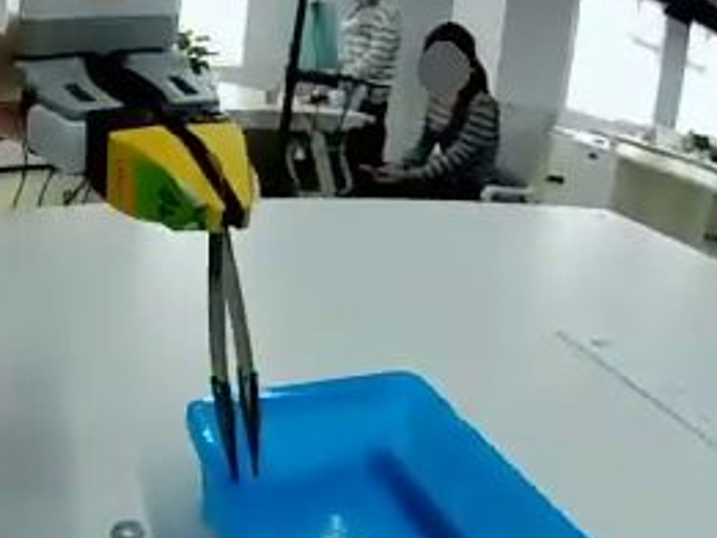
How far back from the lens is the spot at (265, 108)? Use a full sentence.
The camera is separated from the spot at (265, 108) by 2254mm.
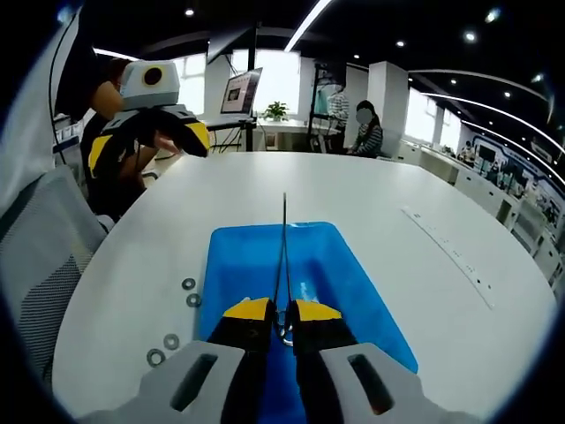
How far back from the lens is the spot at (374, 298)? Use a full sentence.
The camera is separated from the spot at (374, 298) by 113mm.
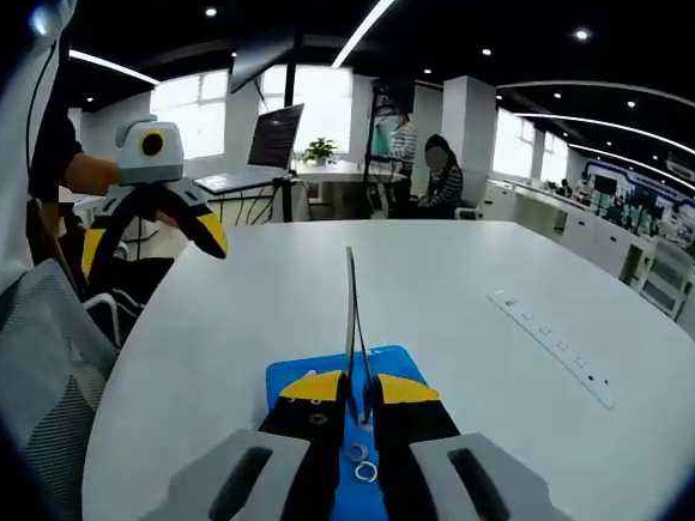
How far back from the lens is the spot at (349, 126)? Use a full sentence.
The camera is separated from the spot at (349, 126) by 3990mm.
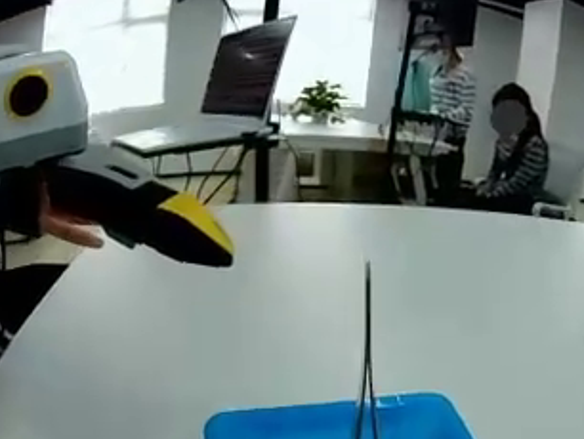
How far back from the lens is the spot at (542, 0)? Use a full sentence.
The camera is separated from the spot at (542, 0) by 3319mm.
